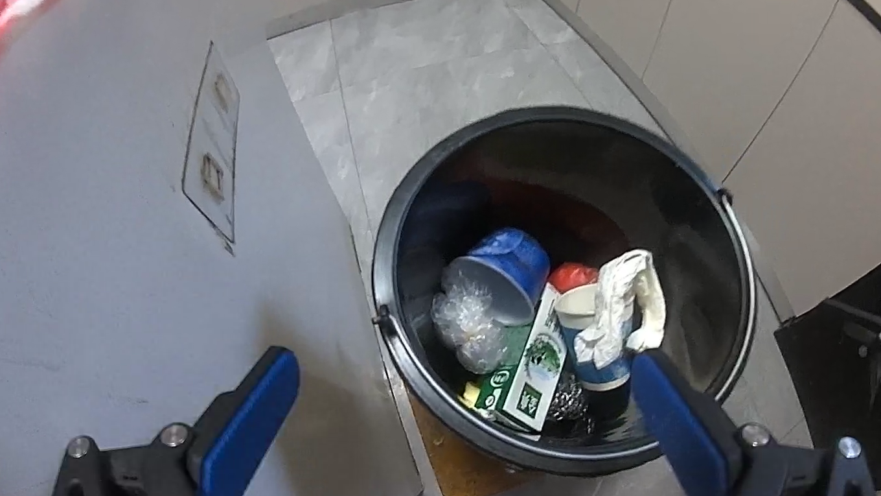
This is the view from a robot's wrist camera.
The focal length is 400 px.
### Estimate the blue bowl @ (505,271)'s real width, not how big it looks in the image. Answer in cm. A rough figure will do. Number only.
7

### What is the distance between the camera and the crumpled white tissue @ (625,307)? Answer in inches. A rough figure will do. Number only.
11

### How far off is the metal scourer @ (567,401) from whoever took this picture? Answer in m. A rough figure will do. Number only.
0.32

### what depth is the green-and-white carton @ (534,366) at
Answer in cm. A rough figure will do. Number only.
33

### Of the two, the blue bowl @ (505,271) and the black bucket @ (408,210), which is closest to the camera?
black bucket

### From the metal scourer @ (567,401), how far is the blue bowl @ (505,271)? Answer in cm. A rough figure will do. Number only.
13

